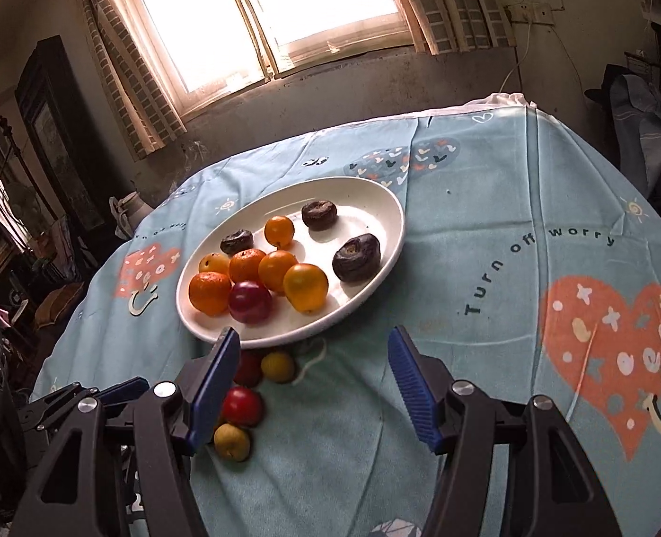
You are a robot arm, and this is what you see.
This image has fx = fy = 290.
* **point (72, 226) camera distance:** 1369 mm.
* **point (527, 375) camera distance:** 145 mm.
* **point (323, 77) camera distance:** 900 mm.
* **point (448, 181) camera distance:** 311 mm.
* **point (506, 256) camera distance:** 214 mm.
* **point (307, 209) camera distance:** 335 mm.
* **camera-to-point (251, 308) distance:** 240 mm.
